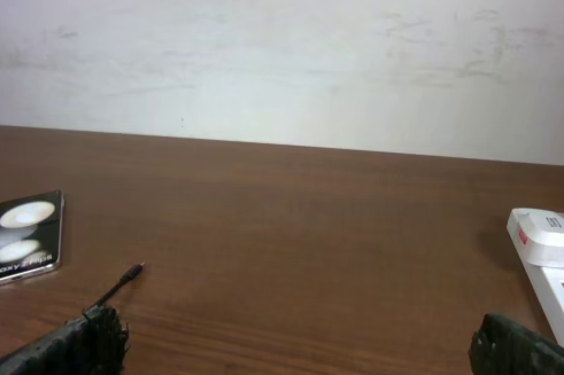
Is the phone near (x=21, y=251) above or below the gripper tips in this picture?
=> above
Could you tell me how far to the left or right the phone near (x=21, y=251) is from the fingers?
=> left by 29.5 cm
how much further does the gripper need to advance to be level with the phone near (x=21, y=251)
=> 25.0 cm
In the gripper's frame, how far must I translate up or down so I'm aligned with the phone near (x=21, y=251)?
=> down by 14.6 cm
